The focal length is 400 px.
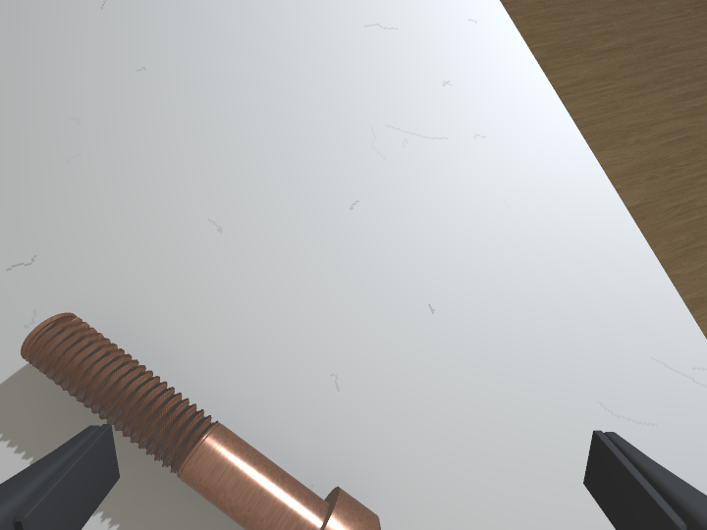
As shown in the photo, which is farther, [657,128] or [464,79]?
[657,128]

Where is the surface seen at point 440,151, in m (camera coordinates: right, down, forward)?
(0.035, -0.045, 0.159)

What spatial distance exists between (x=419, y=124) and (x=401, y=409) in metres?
0.110

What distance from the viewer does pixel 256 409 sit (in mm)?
120

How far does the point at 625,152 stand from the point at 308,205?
158.8cm

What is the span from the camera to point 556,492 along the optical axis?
0.123 m

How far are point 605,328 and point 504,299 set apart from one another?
0.038 m

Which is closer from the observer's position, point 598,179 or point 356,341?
point 356,341

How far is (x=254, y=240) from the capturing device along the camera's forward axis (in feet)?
0.452

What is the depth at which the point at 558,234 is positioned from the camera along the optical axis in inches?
6.04

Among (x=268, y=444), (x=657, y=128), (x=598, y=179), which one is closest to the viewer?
(x=268, y=444)

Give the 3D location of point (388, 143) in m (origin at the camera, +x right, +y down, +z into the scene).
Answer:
(0.014, -0.048, 0.158)

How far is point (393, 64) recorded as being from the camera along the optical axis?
17.1 centimetres

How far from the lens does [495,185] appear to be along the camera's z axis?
157 millimetres

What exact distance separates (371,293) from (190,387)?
6.3cm

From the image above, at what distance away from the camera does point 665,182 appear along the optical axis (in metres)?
1.348

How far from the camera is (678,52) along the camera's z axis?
5.152 feet
